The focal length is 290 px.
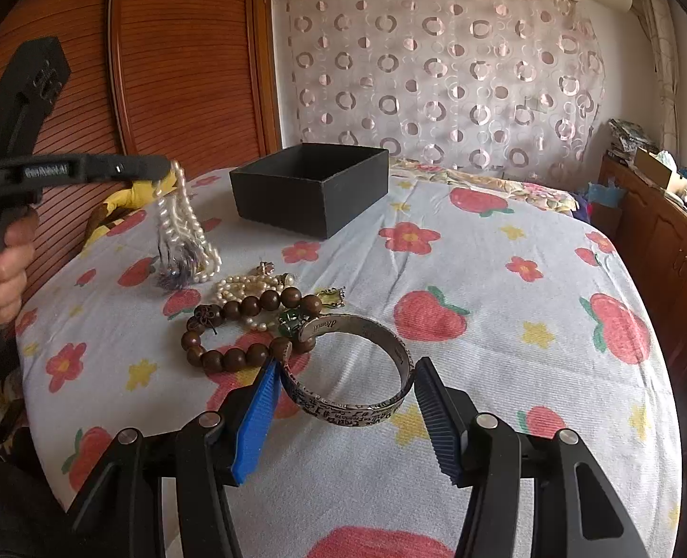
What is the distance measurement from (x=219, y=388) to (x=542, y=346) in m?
0.198

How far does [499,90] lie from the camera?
1.414m

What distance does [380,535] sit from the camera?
8.4 cm

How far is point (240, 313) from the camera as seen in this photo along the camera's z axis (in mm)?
181

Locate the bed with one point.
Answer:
(492,303)

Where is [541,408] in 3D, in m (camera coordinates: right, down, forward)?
(0.107, 0.069, 0.120)

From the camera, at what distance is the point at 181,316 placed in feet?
0.634

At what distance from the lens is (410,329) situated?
0.575ft

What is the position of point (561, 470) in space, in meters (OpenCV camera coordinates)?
(0.054, 0.047, 0.046)

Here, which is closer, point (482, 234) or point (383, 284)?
point (383, 284)

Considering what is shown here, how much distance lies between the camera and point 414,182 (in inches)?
14.87

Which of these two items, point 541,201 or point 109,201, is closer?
point 109,201

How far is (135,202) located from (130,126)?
311 millimetres

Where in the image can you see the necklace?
[186,228]

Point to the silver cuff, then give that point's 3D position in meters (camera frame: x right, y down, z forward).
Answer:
[353, 365], at (0.005, 0.047, 0.156)

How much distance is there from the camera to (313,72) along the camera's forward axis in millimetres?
1796

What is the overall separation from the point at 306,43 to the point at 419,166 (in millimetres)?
1435

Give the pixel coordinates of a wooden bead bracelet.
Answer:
(250,331)

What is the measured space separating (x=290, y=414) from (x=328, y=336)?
5.5 centimetres

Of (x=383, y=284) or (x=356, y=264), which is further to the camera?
(x=356, y=264)

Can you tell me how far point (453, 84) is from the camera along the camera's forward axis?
1524 millimetres

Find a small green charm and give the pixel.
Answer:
(289, 325)
